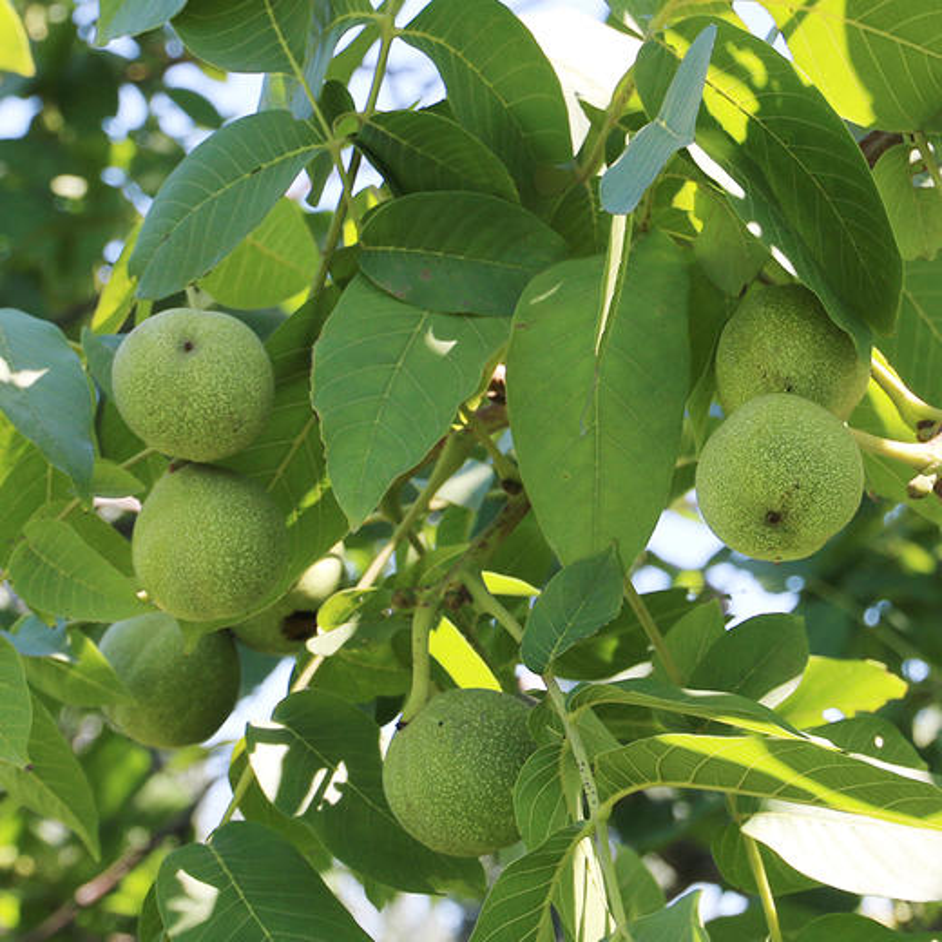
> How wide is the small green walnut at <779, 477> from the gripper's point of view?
45mm
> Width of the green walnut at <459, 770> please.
48mm
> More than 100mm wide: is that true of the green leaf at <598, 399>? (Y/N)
N
